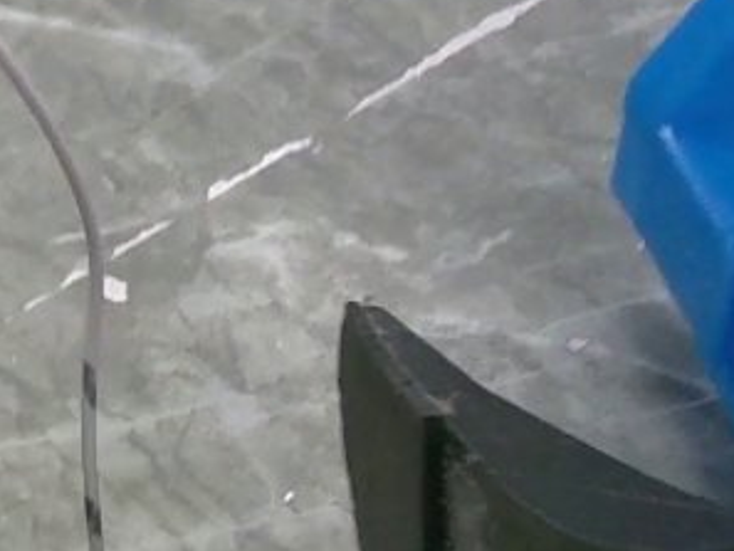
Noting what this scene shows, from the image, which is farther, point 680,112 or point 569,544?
point 680,112

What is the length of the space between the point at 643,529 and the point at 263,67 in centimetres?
23.4

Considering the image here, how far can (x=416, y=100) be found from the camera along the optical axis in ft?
0.92

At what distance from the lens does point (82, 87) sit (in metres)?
0.29

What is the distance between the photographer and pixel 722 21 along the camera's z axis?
0.19 meters

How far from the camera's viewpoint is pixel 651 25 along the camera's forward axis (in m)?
0.29

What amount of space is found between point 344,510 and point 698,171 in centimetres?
9.3

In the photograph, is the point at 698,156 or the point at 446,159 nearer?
the point at 698,156

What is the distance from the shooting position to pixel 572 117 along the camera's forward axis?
0.27 metres

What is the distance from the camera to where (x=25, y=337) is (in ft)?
0.81

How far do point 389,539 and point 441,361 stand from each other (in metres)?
0.02

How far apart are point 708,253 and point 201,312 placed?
0.361ft

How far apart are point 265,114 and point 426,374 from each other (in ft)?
0.58

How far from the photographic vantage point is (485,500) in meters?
0.08

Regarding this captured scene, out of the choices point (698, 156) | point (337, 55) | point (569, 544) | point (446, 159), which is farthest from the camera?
point (337, 55)

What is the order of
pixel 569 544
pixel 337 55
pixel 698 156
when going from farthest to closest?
pixel 337 55 > pixel 698 156 > pixel 569 544

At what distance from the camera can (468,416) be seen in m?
0.10

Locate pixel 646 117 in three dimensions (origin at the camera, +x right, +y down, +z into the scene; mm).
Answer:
(49, -29, 203)

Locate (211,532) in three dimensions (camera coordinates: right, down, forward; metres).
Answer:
(-0.032, 0.052, 0.219)

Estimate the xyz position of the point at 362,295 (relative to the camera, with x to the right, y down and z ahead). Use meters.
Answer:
(-0.002, 0.004, 0.248)

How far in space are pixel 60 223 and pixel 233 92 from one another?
0.06m

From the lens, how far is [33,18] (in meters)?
0.31
